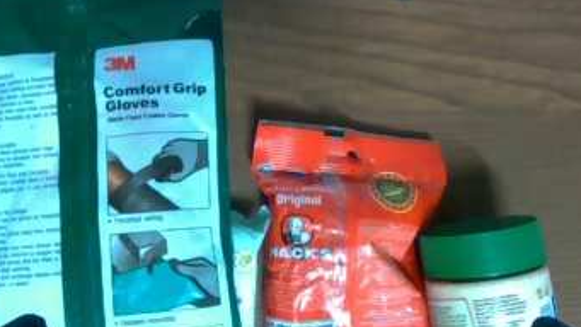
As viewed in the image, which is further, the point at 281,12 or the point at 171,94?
the point at 281,12

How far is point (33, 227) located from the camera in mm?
270

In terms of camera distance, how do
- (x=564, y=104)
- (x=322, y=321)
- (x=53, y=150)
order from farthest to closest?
(x=564, y=104) > (x=322, y=321) > (x=53, y=150)

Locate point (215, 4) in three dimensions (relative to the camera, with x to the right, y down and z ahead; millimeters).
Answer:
(-39, -84, 288)

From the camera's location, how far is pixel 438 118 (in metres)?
0.350

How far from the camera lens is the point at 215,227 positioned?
0.273 metres

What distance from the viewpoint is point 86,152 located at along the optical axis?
0.887 feet

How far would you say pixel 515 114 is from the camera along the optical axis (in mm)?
363

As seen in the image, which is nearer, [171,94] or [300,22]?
[171,94]

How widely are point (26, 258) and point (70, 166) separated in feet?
0.163

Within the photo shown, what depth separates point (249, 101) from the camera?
324 mm

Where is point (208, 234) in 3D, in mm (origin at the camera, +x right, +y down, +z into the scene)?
(-40, 34, 271)

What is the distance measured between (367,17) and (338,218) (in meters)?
0.132

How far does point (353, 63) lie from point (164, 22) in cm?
11.9

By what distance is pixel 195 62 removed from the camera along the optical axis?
0.917 ft

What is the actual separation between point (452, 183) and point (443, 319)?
0.300ft

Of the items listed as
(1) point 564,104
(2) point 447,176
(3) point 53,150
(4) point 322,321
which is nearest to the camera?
(3) point 53,150

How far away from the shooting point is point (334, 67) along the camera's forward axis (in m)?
0.337

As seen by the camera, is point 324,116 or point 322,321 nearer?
point 322,321

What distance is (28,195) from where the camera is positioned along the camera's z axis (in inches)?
10.69

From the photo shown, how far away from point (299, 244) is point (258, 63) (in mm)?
110

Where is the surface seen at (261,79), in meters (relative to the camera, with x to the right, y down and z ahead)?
(-0.017, -0.050, 0.326)

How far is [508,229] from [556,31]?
165mm
